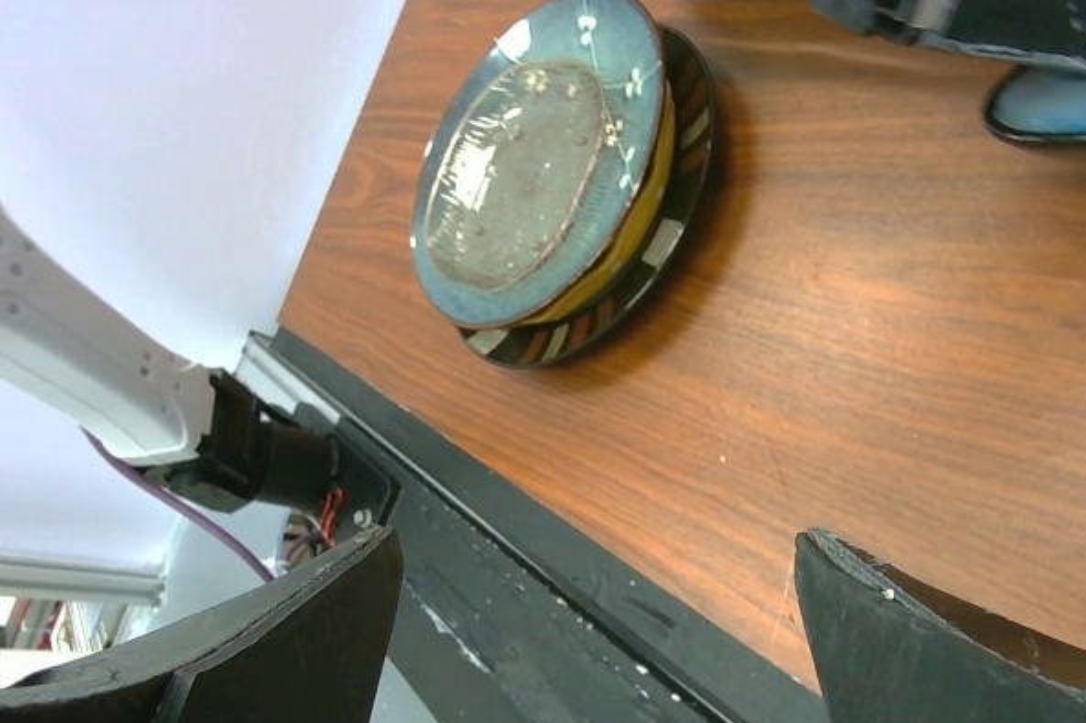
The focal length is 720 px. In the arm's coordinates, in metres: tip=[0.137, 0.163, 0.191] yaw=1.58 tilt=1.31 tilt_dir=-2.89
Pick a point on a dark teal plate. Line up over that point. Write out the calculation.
Dark teal plate: at (541, 156)
Spot straight below the gripper: (911, 614)
Offset right in the picture ≈ -0.164 m
Offset up in the picture ≈ 0.281 m
Picture right, in the arm's axes = (cos(yaw), sin(yaw)) = (cos(1.58), sin(1.58)) = (-0.009, 1.000)
Picture up, in the arm's axes = (-sin(yaw), cos(yaw)) = (-1.000, -0.009)
Move = offset right * picture right + offset up * picture up = -0.164 * (-0.009, 1.000) + 0.281 * (-1.000, -0.009) = (-0.280, -0.167) m
Target = tip + move = (0.137, 0.163) + (-0.280, -0.167) = (-0.143, -0.004) m
Distance to move = sqrt((-0.280)^2 + (-0.167)^2) = 0.326 m
Lined up to begin with (within 0.02 m)? 0.326 >= 0.02, so no
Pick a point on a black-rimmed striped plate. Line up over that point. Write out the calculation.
Black-rimmed striped plate: at (614, 312)
Spot straight below the gripper: (911, 614)
Offset right in the picture ≈ -0.125 m
Offset up in the picture ≈ 0.167 m
Picture right, in the arm's axes = (cos(yaw), sin(yaw)) = (cos(1.58), sin(1.58)) = (-0.009, 1.000)
Picture up, in the arm's axes = (-sin(yaw), cos(yaw)) = (-1.000, -0.009)
Move = offset right * picture right + offset up * picture up = -0.125 * (-0.009, 1.000) + 0.167 * (-1.000, -0.009) = (-0.166, -0.127) m
Target = tip + move = (0.137, 0.163) + (-0.166, -0.127) = (-0.029, 0.036) m
Distance to move = sqrt((-0.166)^2 + (-0.127)^2) = 0.209 m
Lined up to begin with (within 0.02 m)? 0.209 >= 0.02, so no
